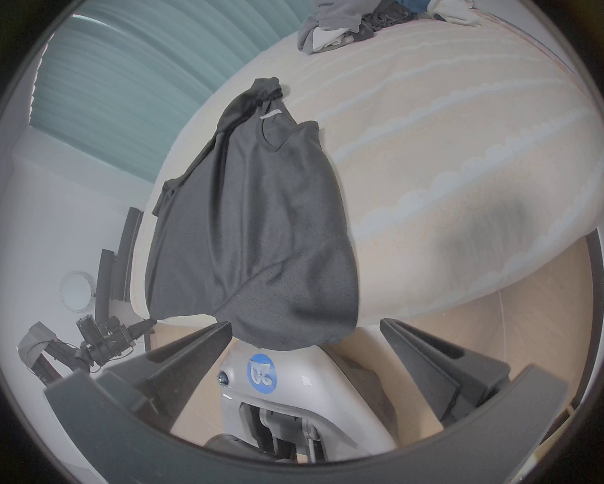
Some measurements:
Seen from the camera, the point at (225,121) lies at a depth of 265 mm.
The distance from the camera to the point at (165,298) exceeds that to the point at (385,129) by 154 mm.
The point at (385,129) and the point at (343,207) sit about 86 mm from each other.
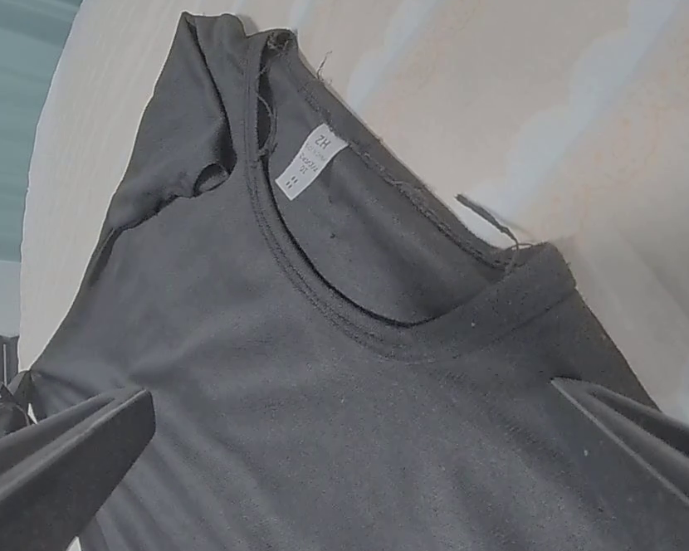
Seen from the camera, the point at (559,65) lies at a depth of 106 mm.
The distance from the camera to the point at (48,173) exceeds that to the point at (149,474) by 527 mm.
The point at (218,130) and the point at (592,90) sit about 182 mm from each other.
